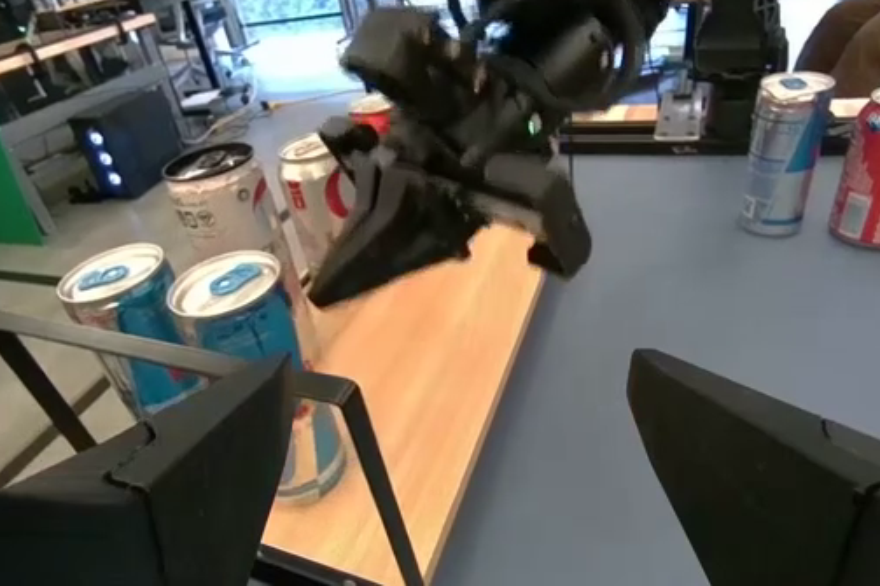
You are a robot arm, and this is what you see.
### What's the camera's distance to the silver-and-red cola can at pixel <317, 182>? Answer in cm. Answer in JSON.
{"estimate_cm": 40.8}

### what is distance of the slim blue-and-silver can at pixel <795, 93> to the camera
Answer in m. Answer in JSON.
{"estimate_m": 0.450}

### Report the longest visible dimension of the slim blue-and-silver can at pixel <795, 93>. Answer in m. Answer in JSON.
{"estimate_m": 0.138}

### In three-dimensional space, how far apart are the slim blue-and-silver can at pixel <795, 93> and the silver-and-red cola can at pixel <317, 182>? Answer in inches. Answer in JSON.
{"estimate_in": 15.2}

